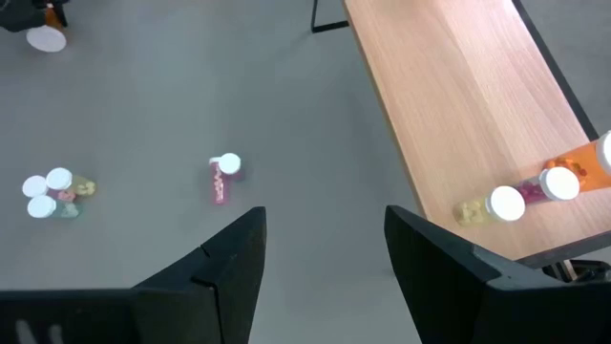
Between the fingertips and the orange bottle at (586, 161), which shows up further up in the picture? the orange bottle at (586, 161)
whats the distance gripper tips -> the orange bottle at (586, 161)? 27.5 centimeters
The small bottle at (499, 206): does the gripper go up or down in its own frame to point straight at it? down
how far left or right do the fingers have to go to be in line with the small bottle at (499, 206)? 13.7 centimeters to the right
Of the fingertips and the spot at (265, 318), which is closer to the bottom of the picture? the spot at (265, 318)
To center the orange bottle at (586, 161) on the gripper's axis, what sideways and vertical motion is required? 22.9 centimeters to the right; 2.7 centimeters down
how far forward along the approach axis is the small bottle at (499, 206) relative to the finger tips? 11.2 centimeters
